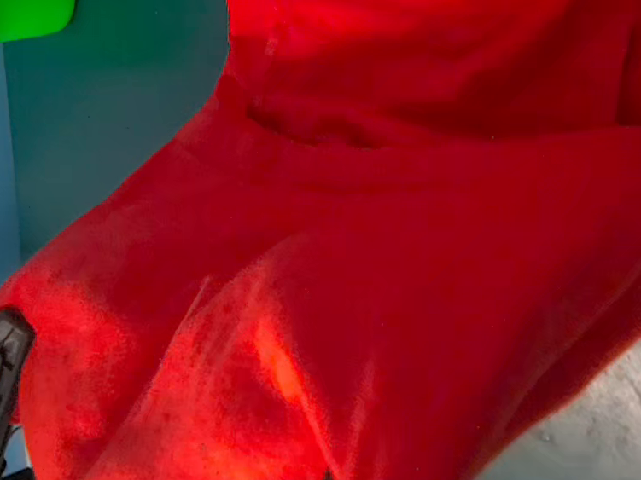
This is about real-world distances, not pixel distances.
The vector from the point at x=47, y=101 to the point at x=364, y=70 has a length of 42.7 cm.
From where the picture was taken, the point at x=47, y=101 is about 56.3 cm away.
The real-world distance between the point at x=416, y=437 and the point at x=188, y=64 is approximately 35.1 cm.
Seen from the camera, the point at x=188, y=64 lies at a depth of 39.0 cm.
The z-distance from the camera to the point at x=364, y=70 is 25.2 cm.
